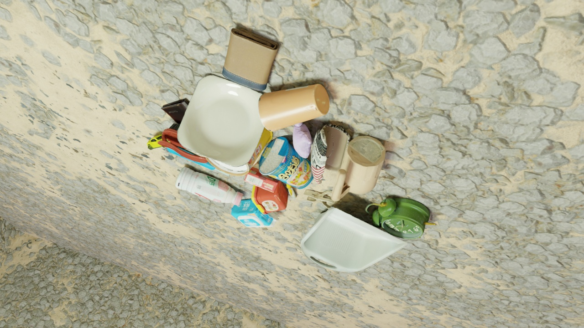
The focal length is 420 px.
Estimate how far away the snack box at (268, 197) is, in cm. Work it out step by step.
Opposite edges: (251, 196), (288, 196)
Actual size ≈ 10.1 cm
Size in pixels = 288 − 251 = 37 px
Depth = focal length × actual size ÷ size in pixels = 420 × 10.1 ÷ 37 = 114.6 cm
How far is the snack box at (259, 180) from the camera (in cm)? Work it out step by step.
Opposite edges: (247, 173), (276, 186)
Actual size ≈ 7.9 cm
Size in pixels = √((276 − 247)² + (186 − 173)²) = 32 px
Depth = focal length × actual size ÷ size in pixels = 420 × 7.9 ÷ 32 = 103.7 cm
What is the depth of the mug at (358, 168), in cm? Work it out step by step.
Opposite edges: (359, 135), (338, 200)
Actual size ≈ 14.2 cm
Size in pixels = √((359 − 338)² + (200 − 135)²) = 68 px
Depth = focal length × actual size ÷ size in pixels = 420 × 14.2 ÷ 68 = 87.7 cm
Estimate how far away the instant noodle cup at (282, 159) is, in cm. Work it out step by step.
Opposite edges: (260, 157), (313, 178)
Actual size ≈ 13.2 cm
Size in pixels = √((313 − 260)² + (178 − 157)²) = 57 px
Depth = focal length × actual size ÷ size in pixels = 420 × 13.2 ÷ 57 = 97.3 cm
